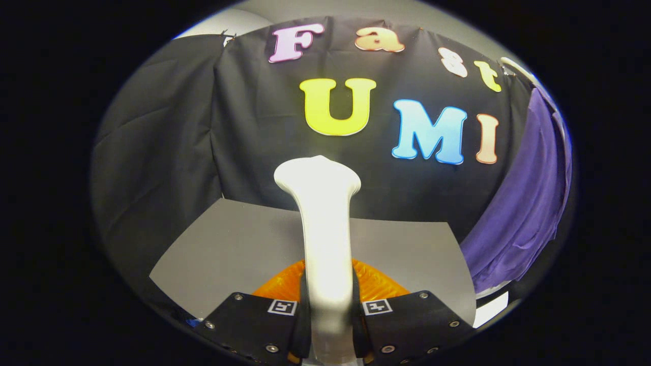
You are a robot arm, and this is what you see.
> Range to the spot at pixel <471, 186>? (Unit: millimetres) Digits only.
655
> which is deeper the spot at pixel <335, 82> or the spot at pixel <225, 262>
spot at pixel <335, 82>
> Estimate the camera's range to the spot at pixel <300, 118>. (Unit: millimetres) Digits only.
635
> Which of the spot at pixel <234, 159> and the spot at pixel <356, 235> is the camera farther from?
spot at pixel <234, 159>
